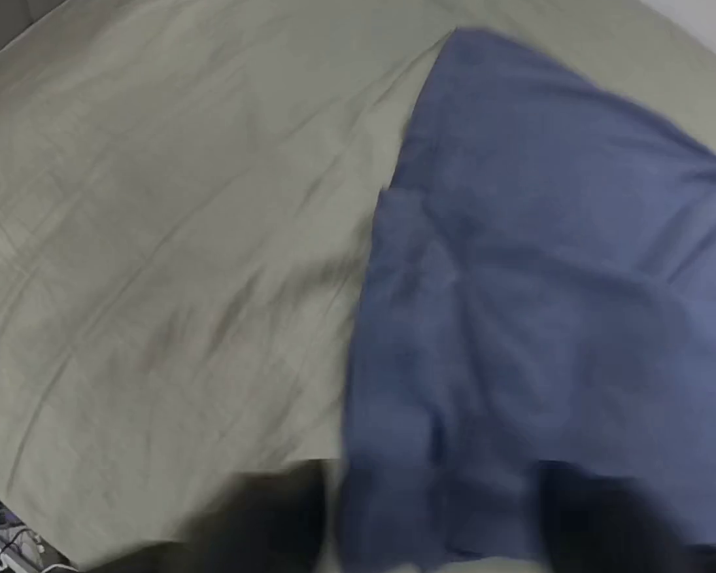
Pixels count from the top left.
**Do you think the surface at (518,511) or the surface at (649,59) is closer to the camera?**
The surface at (518,511).

**Estimate the camera's range to the surface at (451,202).**
18.0 centimeters.

**distance camera the surface at (310,64)**
22.4 centimeters.

**i need the depth for the surface at (397,362)**
13.9 centimeters.

**What's the distance from my viewpoint to the surface at (226,80)?**
21.3 centimeters.

**What's the range from the camera to the surface at (687,237)?**
18.8 centimeters.

